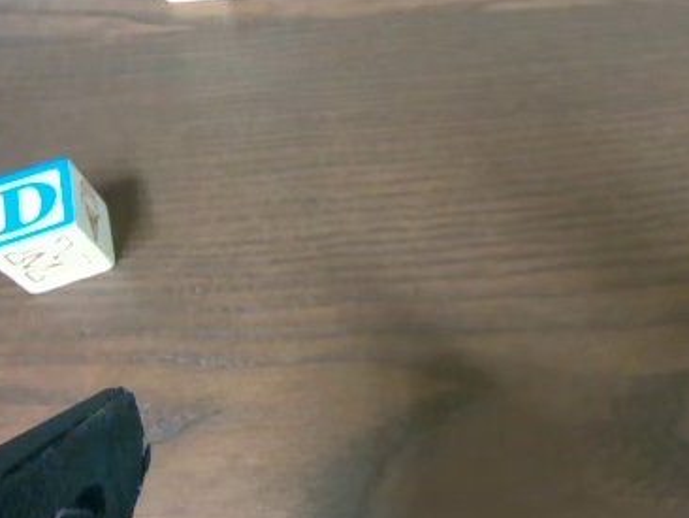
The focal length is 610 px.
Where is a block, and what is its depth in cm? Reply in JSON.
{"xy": [46, 242], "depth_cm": 19.4}
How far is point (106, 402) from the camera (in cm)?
8.8
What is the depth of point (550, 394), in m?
0.192
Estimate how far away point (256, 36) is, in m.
0.282
